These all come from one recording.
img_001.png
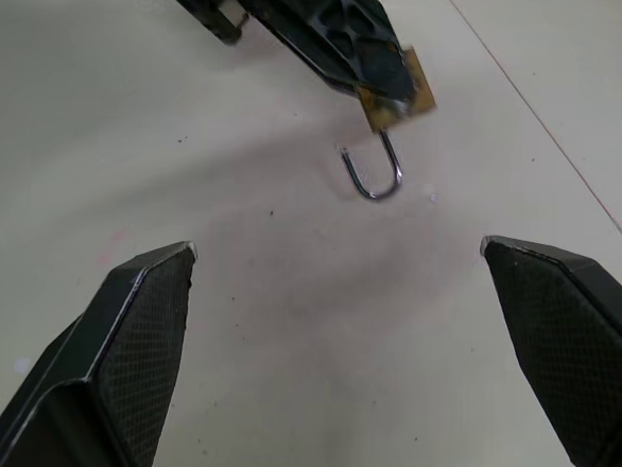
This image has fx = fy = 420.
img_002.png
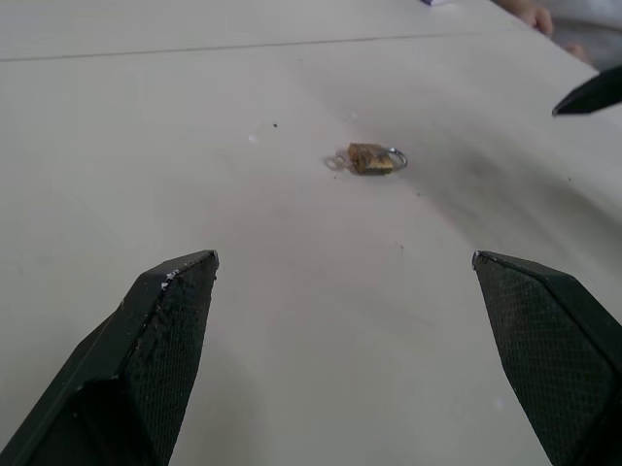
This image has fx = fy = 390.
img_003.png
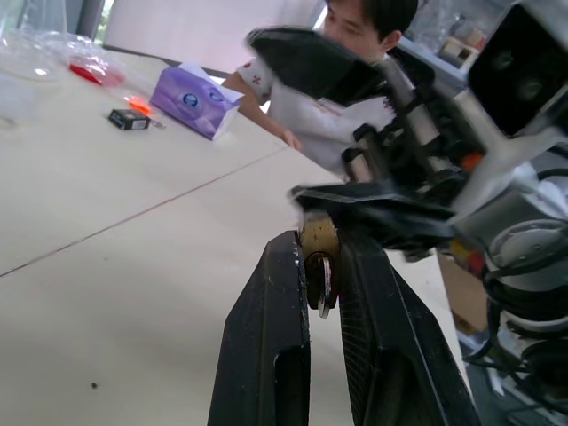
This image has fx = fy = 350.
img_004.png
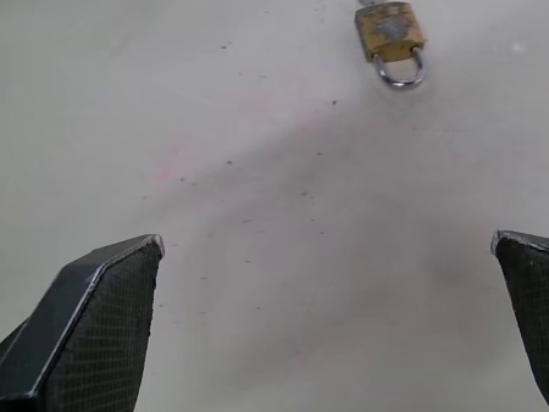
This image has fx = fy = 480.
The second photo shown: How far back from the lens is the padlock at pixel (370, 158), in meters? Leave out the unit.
0.239
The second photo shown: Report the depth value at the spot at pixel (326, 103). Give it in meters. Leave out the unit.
0.277
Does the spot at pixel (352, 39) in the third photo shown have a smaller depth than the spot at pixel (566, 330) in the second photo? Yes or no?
no
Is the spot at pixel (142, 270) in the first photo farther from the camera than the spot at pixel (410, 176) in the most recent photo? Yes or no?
no
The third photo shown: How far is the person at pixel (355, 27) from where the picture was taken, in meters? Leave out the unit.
0.780
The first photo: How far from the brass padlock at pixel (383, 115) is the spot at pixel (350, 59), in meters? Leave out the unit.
0.025
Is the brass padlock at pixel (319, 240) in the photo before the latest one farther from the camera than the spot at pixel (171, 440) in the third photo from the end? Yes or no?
yes
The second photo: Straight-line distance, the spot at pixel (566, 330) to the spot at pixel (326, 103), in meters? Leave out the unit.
0.242
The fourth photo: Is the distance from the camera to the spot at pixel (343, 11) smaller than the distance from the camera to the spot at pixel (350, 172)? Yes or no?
no
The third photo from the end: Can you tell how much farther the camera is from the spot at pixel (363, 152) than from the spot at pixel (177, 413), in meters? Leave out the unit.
0.169
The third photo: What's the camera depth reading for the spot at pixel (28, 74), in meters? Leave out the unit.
0.403
